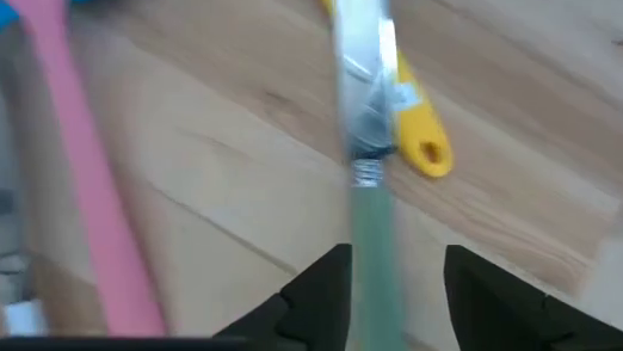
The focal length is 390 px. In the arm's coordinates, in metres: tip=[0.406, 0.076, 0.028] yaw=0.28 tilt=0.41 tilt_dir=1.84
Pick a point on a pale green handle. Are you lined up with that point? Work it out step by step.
Pale green handle: at (375, 275)
Where the gripper would land: (389, 247)
Gap right in the image ≈ -0.006 m
Gap up in the image ≈ -0.011 m
Image right, in the arm's axes = (cos(yaw), sin(yaw)) = (cos(0.28), sin(0.28)) = (0.961, 0.276)
Image up, in the arm's axes = (-sin(yaw), cos(yaw)) = (-0.276, 0.961)
Move = gap right × image right + gap up × image up = -0.006 × (0.961, 0.276) + (-0.011) × (-0.276, 0.961) = (-0.003, -0.012) m
New position = tip + move = (0.406, 0.076) + (-0.003, -0.012) = (0.403, 0.064) m
Length of the move = √((-0.003)² + (-0.012)²) = 0.012 m
Lined up (within 0.02 m)? 0.012 < 0.02, so yes
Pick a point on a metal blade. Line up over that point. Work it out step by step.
Metal blade: at (365, 49)
Where the gripper would land: (389, 247)
Gap right in the image ≈ -0.010 m
Gap up in the image ≈ 0.074 m
Image right, in the arm's axes = (cos(yaw), sin(yaw)) = (cos(0.28), sin(0.28)) = (0.961, 0.276)
Image up, in the arm's axes = (-sin(yaw), cos(yaw)) = (-0.276, 0.961)
Move = gap right × image right + gap up × image up = -0.010 × (0.961, 0.276) + 0.074 × (-0.276, 0.961) = (-0.030, 0.068) m
New position = tip + move = (0.406, 0.076) + (-0.030, 0.068) = (0.376, 0.144) m
Length of the move = √((-0.030)² + 0.068²) = 0.074 m
Lined up before moving (within 0.02 m)? 0.074 ≥ 0.02, so no
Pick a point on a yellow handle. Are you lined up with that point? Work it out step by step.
Yellow handle: at (417, 139)
Where the gripper would land: (389, 247)
Gap right in the image ≈ 0.008 m
Gap up in the image ≈ 0.040 m
Image right, in the arm's axes = (cos(yaw), sin(yaw)) = (cos(0.28), sin(0.28)) = (0.961, 0.276)
Image up, in the arm's axes = (-sin(yaw), cos(yaw)) = (-0.276, 0.961)
Move = gap right × image right + gap up × image up = 0.008 × (0.961, 0.276) + 0.040 × (-0.276, 0.961) = (-0.003, 0.041) m
New position = tip + move = (0.406, 0.076) + (-0.003, 0.041) = (0.403, 0.117) m
Length of the move = √((-0.003)² + 0.041²) = 0.041 m
Lined up (within 0.02 m)? 0.041 ≥ 0.02, so no
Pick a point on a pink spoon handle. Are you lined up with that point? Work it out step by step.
Pink spoon handle: at (84, 182)
Where the gripper would land: (389, 247)
Gap right in the image ≈ -0.112 m
Gap up in the image ≈ 0.023 m
Image right, in the arm's axes = (cos(yaw), sin(yaw)) = (cos(0.28), sin(0.28)) = (0.961, 0.276)
Image up, in the arm's axes = (-sin(yaw), cos(yaw)) = (-0.276, 0.961)
Move = gap right × image right + gap up × image up = -0.112 × (0.961, 0.276) + 0.023 × (-0.276, 0.961) = (-0.114, -0.009) m
New position = tip + move = (0.406, 0.076) + (-0.114, -0.009) = (0.292, 0.067) m
Length of the move = √((-0.114)² + (-0.009)²) = 0.114 m
Lined up (within 0.02 m)? 0.114 ≥ 0.02, so no
